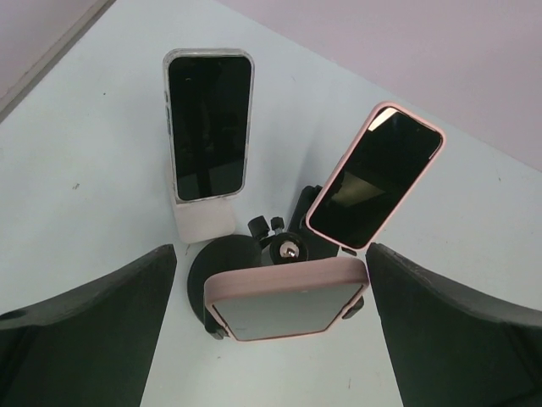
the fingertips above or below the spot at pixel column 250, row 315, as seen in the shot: Above.
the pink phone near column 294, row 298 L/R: Right.
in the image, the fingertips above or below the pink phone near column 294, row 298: Above.
